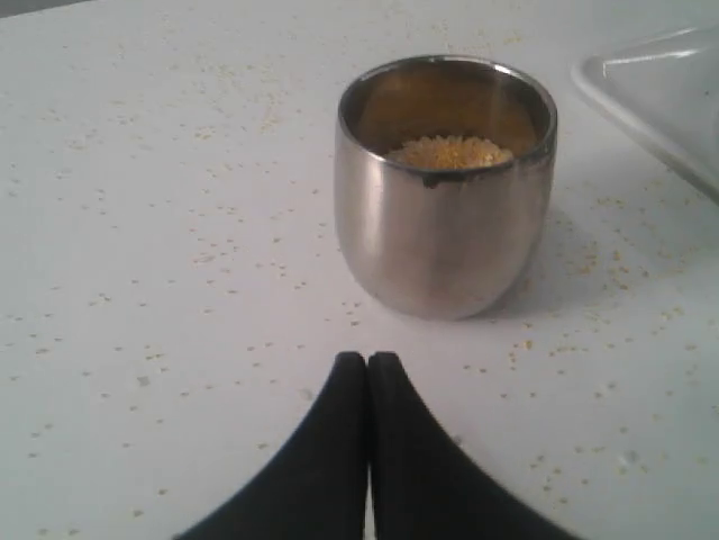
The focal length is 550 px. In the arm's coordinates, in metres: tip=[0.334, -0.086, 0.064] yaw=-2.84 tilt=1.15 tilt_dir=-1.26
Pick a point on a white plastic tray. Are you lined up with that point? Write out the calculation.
White plastic tray: pixel (655, 84)
Going straight down, the gripper lands at: (367, 505)
Error right in the picture ≈ 0.162 m
Error up in the picture ≈ 0.222 m
Picture right, in the arm's axes = (cos(yaw), sin(yaw)) = (cos(-2.84), sin(-2.84)) = (-0.955, -0.297)
Picture up, in the arm's axes = (-sin(yaw), cos(yaw)) = (0.297, -0.955)
Move = error right × picture right + error up × picture up = 0.162 × (-0.955, -0.297) + 0.222 × (0.297, -0.955) = (-0.089, -0.260) m
Goal = tip + move = (0.334, -0.086) + (-0.089, -0.260) = (0.245, -0.346) m
Distance to move = √((-0.089)² + (-0.260)²) = 0.275 m
Lined up (within 0.02 m)? 0.275 ≥ 0.02, so no
